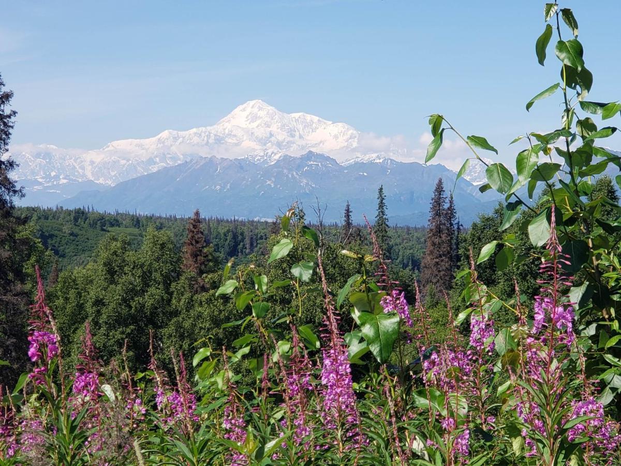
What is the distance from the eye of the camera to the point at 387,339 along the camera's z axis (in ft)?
7.37

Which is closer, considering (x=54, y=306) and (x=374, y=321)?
(x=374, y=321)

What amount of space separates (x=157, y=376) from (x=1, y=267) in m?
31.1

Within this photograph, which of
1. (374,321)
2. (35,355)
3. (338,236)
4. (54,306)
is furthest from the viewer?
(54,306)

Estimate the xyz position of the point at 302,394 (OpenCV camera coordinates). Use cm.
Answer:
(-4, 81, 287)

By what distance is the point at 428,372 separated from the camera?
2.74 m

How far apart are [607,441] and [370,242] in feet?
4.79

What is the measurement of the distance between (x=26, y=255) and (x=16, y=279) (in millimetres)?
11035

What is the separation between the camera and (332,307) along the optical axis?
110 inches

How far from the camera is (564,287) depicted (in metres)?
2.87

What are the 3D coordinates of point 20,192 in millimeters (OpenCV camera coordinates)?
(-16625, -2299, 32812)

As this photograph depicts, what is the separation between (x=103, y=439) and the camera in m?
2.39

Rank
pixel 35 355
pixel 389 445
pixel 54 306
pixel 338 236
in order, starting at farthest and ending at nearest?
1. pixel 54 306
2. pixel 338 236
3. pixel 35 355
4. pixel 389 445

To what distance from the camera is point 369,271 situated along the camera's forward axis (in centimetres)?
312

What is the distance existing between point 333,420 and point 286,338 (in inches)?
31.3

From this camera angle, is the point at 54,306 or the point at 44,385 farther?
the point at 54,306

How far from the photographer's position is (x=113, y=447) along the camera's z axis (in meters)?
2.10

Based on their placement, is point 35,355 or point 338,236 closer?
point 35,355

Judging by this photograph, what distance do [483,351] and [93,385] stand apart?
6.88ft

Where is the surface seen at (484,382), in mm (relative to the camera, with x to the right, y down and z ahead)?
(912, 782, 2998)

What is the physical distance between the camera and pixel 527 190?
2709 mm

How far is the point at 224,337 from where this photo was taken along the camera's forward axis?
43000mm

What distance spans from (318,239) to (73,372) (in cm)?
179
